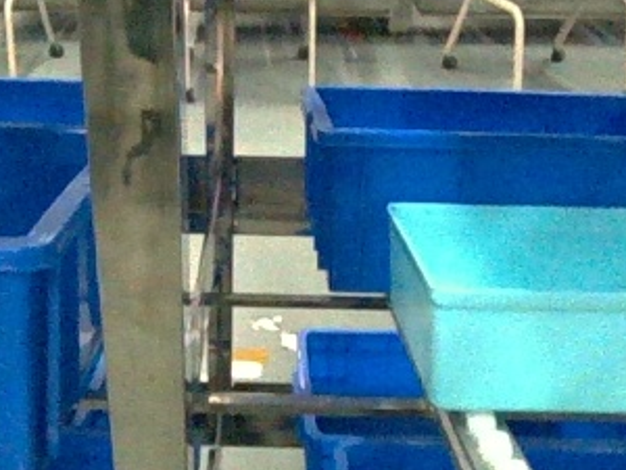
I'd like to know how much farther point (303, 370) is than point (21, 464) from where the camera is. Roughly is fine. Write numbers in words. seven hundred thirty-eight millimetres
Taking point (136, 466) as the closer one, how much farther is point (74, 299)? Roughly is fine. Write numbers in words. one hundred forty-one millimetres
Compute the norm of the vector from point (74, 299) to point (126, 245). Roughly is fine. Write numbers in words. two hundred twenty-six millimetres
